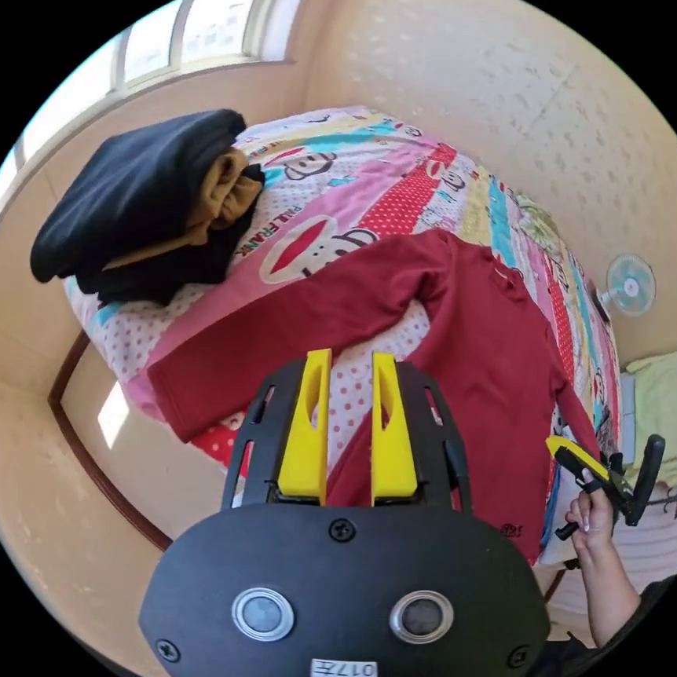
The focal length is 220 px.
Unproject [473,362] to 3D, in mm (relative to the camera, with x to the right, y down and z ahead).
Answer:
(247, 40, 354)

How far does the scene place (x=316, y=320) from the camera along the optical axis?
0.323 m

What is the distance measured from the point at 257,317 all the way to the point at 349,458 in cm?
22.2

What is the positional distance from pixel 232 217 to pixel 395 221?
349 millimetres

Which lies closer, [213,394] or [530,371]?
[213,394]

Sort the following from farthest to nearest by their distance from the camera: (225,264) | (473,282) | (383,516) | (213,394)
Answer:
(473,282) → (225,264) → (213,394) → (383,516)

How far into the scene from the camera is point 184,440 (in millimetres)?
210

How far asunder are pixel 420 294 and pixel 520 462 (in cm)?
38.9

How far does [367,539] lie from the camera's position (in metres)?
0.040

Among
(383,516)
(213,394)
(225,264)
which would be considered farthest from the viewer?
(225,264)

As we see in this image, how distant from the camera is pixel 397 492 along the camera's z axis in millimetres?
56

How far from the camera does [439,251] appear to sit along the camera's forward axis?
1.380 ft

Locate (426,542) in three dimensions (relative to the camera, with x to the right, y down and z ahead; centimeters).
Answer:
(2.2, 5.0, 3.7)

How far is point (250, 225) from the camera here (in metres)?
0.381

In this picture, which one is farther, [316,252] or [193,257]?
[316,252]

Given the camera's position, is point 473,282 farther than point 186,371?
Yes

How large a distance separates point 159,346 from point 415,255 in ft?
1.506

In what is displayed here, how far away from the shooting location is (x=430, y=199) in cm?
56.3

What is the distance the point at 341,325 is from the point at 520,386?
1.310ft

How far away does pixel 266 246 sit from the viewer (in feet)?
1.226

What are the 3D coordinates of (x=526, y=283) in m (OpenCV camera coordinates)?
(0.597, -0.190, 0.540)

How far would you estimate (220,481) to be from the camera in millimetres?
207

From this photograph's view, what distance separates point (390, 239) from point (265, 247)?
234mm
